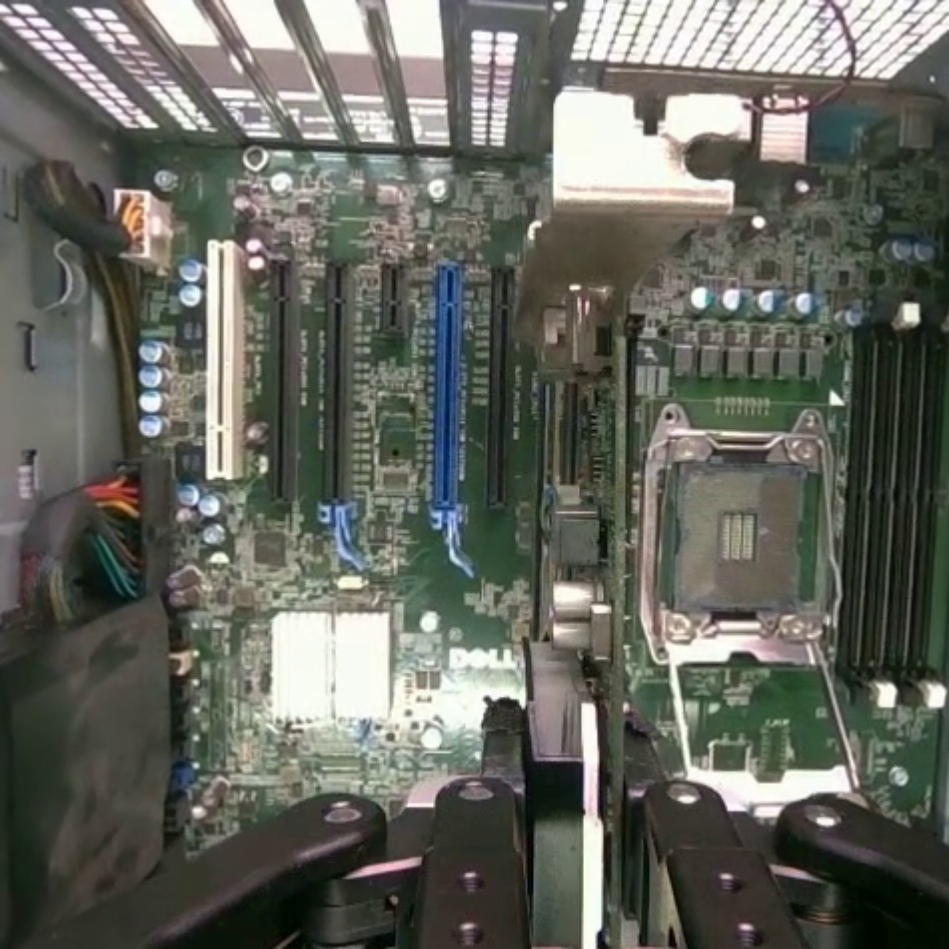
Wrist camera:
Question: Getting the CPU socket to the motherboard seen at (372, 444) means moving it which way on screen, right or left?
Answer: left

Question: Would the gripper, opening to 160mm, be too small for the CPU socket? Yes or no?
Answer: no

